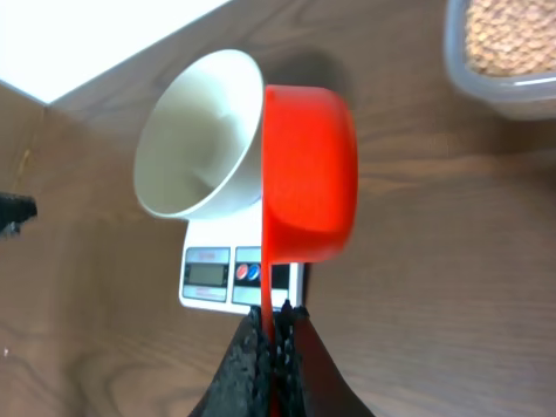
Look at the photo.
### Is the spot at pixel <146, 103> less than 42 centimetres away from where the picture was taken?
Nope

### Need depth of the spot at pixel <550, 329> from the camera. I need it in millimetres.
232 millimetres

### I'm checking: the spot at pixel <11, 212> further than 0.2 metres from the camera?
Yep

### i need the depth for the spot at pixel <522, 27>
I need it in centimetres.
24 centimetres

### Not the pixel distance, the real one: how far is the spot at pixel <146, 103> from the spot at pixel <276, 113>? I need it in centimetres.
59 centimetres

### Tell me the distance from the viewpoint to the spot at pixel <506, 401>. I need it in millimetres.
233 millimetres

